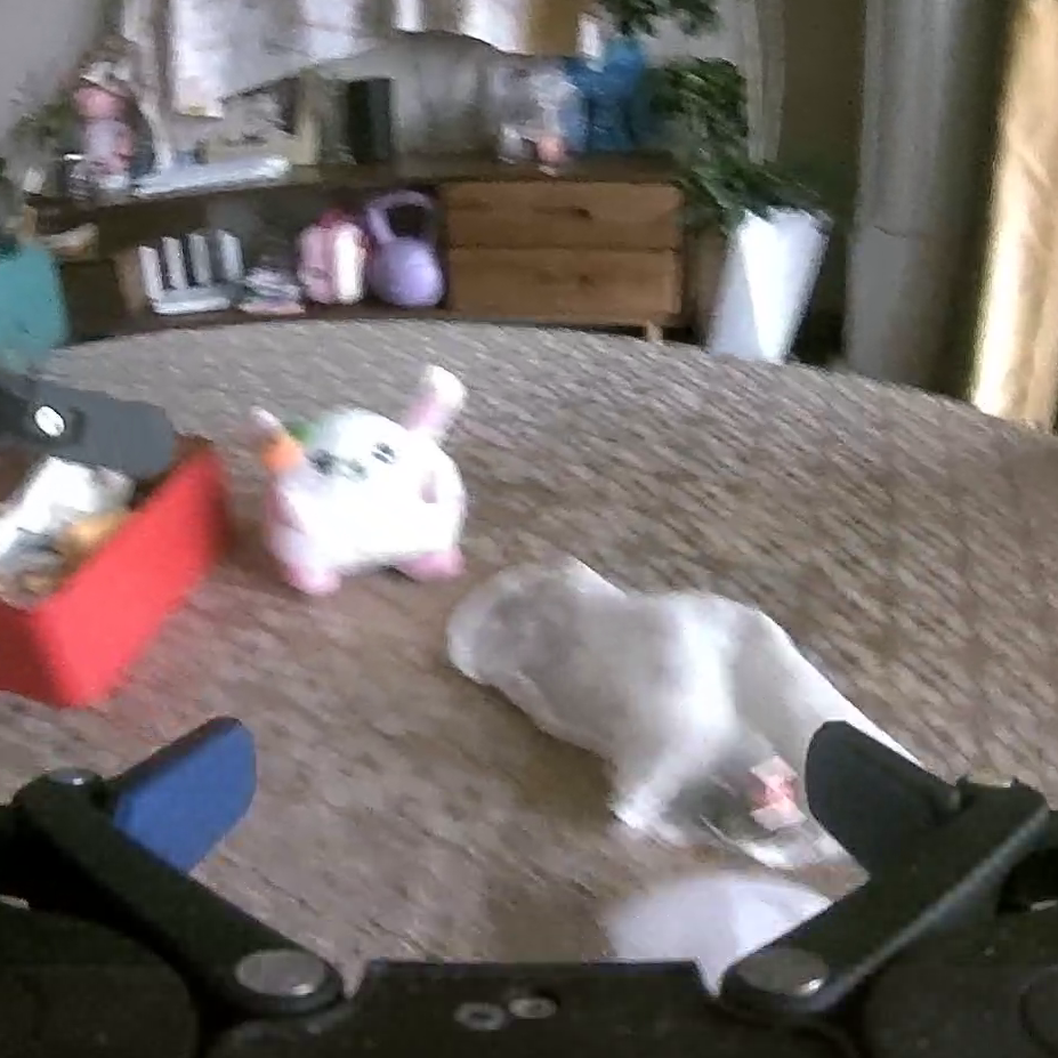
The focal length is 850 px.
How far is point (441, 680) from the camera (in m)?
0.41
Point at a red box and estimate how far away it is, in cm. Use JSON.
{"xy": [69, 649], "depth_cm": 37.6}
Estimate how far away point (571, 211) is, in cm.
173.3
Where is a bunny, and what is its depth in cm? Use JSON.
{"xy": [366, 490], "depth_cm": 44.2}
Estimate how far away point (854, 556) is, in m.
0.49
